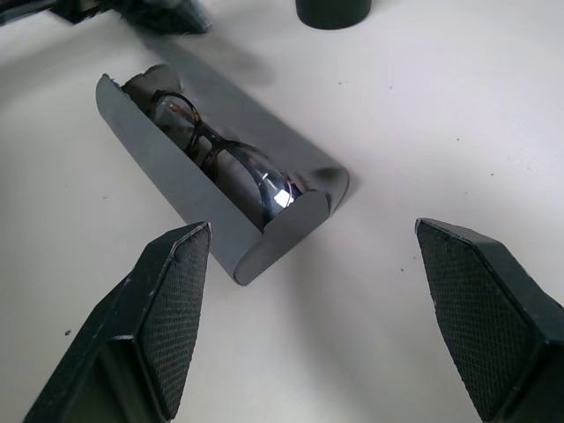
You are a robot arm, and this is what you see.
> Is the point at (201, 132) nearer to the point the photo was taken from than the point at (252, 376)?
no
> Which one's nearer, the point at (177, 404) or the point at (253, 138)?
the point at (177, 404)
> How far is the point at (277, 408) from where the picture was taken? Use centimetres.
12.8 cm
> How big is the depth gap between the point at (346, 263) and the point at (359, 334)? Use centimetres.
2.1 cm
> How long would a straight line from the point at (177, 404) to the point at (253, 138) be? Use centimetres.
14.9 cm
